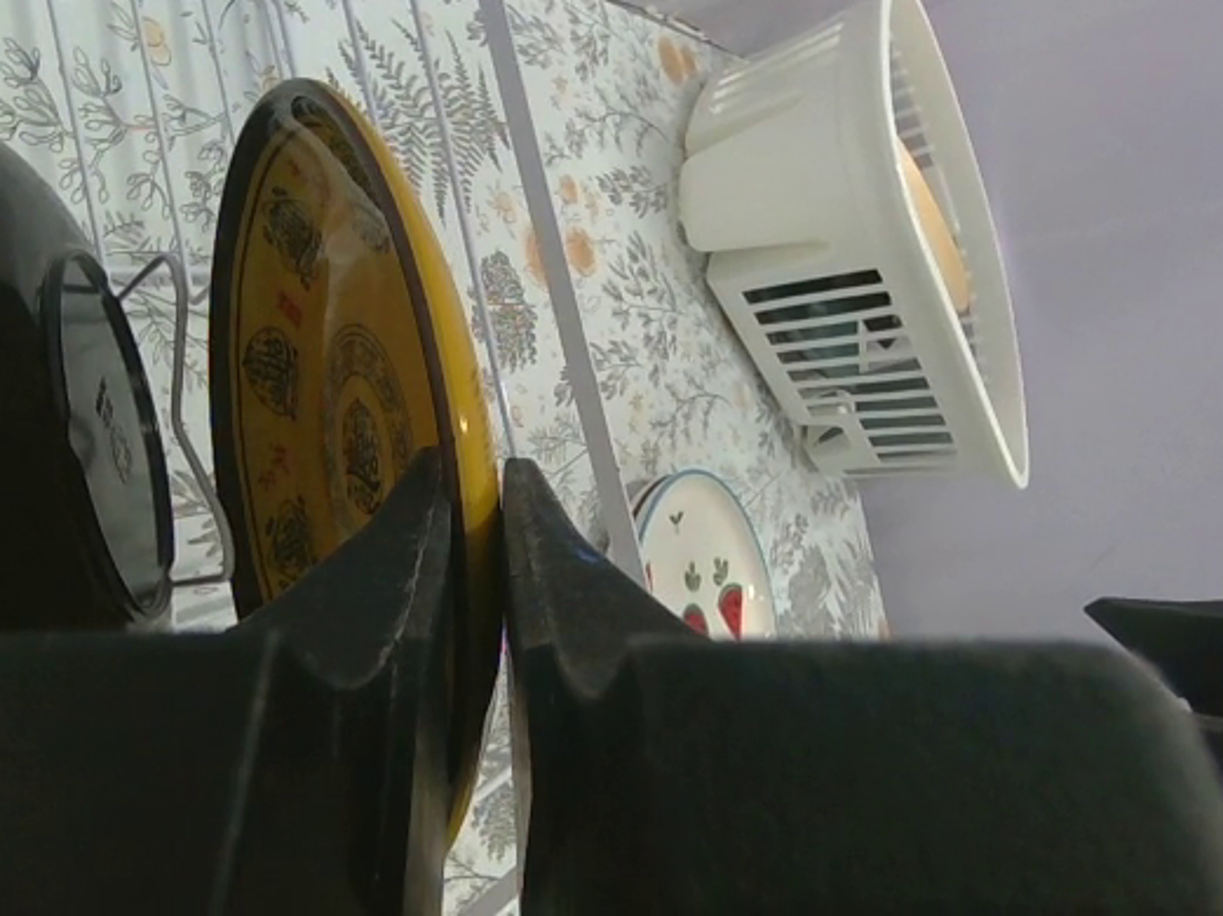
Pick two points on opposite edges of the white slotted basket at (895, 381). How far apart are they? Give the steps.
Physical size ≈ 35.3 cm
Edge pixels: (781, 45), (923, 471)
Size in the image = sqrt((923 - 781)^2 + (471 - 45)^2) = 449 px
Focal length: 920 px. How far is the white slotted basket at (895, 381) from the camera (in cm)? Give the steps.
Depth = focal length * physical size / size in the image = 920 * 35.3 / 449 = 72.3 cm
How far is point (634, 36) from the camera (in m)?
0.671
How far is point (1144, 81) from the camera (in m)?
0.798
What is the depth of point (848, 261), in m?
0.606
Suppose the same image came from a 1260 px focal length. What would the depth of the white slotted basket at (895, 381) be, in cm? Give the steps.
Depth = focal length * physical size / size in the image = 1260 * 35.3 / 449 = 99.1 cm
